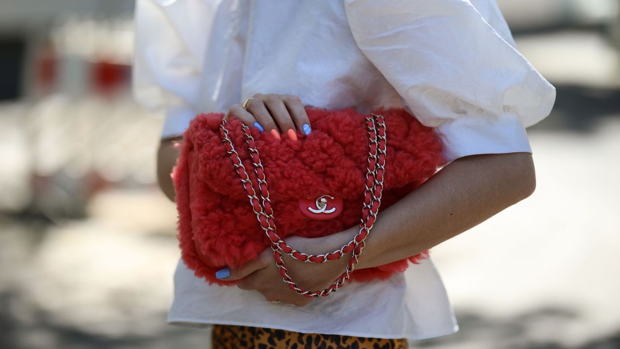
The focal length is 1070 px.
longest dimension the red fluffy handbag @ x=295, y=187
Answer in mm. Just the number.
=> 300
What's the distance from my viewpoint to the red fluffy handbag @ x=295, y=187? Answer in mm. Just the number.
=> 1184
